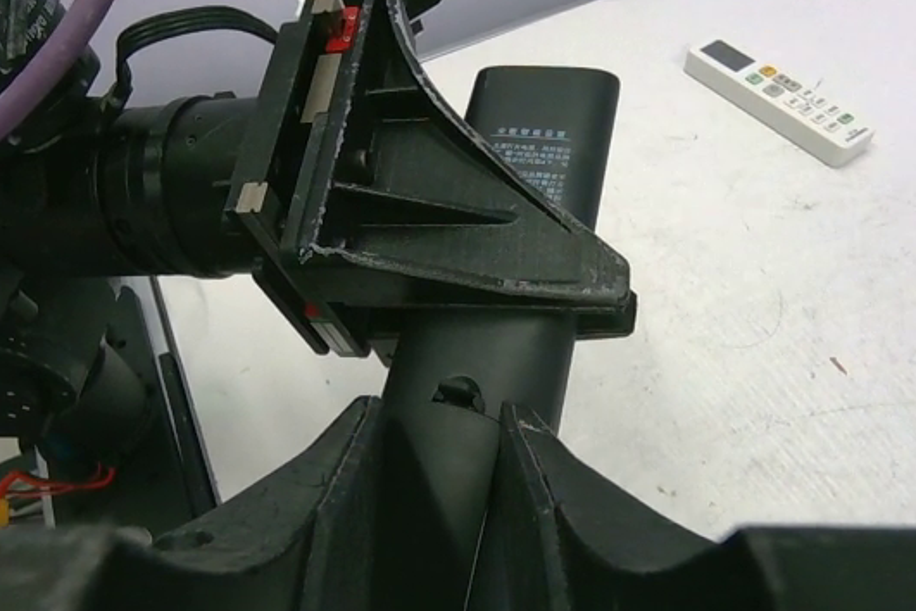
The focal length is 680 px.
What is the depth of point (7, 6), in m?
0.172
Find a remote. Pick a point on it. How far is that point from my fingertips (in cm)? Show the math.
Where the fingertips would meet: pixel (440, 420), depth: about 14.9 cm
Remote: pixel (799, 113), depth: about 47.7 cm
Forward = object depth - fingertip depth = 47.7 - 14.9 = 32.8 cm
Right of the fingertips: about 24.8 cm
Down from the fingertips: about -17.5 cm
Distance = sqrt(forward^2 + right^2 + down^2) = sqrt(32.8^2 + 24.8^2 + (-17.5)^2) = 44.7 cm
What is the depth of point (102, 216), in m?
0.209
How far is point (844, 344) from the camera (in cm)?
39.0
